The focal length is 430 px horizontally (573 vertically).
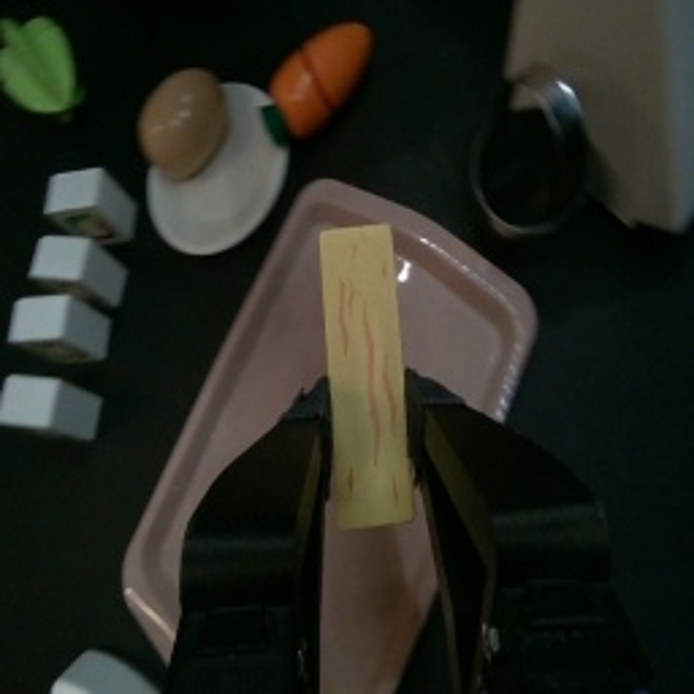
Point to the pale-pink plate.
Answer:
[467,332]

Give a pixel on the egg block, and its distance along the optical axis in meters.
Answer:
[361, 353], 0.129 meters

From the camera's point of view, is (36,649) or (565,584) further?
(36,649)

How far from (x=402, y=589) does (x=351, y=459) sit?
0.356 ft

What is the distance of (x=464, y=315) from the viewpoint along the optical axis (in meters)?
0.236

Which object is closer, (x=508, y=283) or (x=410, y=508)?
(x=410, y=508)

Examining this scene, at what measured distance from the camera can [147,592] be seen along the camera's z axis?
0.223m

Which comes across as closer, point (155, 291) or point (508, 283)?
point (508, 283)

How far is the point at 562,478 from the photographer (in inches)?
3.10

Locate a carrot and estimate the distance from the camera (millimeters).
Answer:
(323, 77), 264 millimeters

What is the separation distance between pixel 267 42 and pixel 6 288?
0.776 feet

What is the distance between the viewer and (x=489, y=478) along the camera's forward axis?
0.266 feet

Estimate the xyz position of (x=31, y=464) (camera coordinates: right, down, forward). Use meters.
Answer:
(-0.203, 0.058, 0.269)

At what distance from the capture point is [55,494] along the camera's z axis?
0.260 m

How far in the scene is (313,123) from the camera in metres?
0.272

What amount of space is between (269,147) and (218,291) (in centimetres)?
8.1

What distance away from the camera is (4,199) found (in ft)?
1.093

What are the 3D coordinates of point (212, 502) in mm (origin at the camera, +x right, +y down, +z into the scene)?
(-25, 22, 79)

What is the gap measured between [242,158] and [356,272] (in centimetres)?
19.7

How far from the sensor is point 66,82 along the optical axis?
1.035 ft
